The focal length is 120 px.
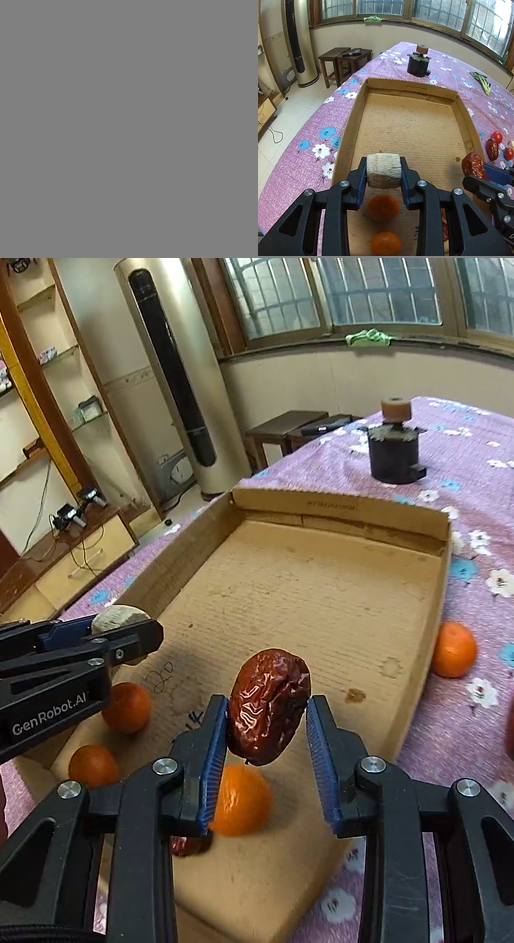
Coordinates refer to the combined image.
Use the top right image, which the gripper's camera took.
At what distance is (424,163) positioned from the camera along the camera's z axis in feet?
0.545

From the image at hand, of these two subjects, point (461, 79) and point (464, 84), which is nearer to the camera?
point (464, 84)

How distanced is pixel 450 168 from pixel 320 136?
8.21 inches

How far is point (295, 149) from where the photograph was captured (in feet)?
0.498

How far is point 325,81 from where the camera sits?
4.485 ft

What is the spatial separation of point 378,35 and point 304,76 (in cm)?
116.9

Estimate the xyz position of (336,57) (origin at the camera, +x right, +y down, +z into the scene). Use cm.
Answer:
(-52.4, -76.0, 106.2)

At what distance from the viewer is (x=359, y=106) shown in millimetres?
198

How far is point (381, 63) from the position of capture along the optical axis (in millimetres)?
334

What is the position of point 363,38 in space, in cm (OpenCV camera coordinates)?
(-26.7, -106.2, 114.3)

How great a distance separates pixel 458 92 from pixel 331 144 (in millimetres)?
331

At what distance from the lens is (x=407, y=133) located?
0.195m

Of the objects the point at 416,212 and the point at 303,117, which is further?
the point at 303,117

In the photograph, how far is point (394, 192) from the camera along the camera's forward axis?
13.8 cm

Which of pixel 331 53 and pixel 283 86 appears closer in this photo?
pixel 331 53

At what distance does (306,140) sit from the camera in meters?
0.164

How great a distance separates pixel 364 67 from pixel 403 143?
0.842 ft
